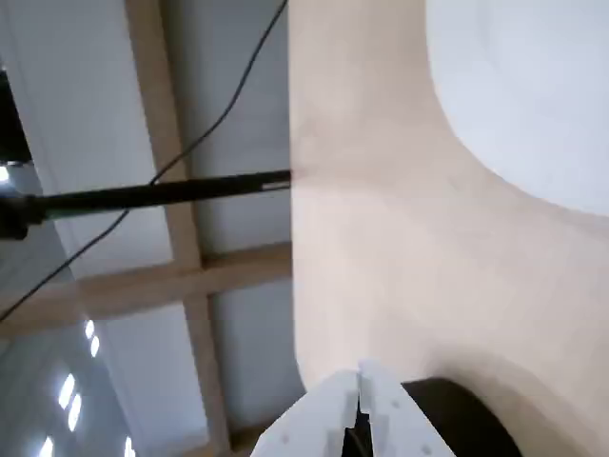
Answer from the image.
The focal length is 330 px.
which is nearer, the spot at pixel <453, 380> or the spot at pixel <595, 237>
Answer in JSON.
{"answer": "spot at pixel <595, 237>"}
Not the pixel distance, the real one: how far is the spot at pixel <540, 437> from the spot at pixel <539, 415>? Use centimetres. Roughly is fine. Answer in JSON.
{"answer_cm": 1}
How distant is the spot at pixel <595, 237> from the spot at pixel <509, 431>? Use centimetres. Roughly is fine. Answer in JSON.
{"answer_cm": 11}
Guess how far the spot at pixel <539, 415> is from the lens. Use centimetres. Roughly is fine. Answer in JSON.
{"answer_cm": 16}
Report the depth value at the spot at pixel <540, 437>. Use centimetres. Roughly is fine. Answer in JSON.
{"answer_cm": 16}
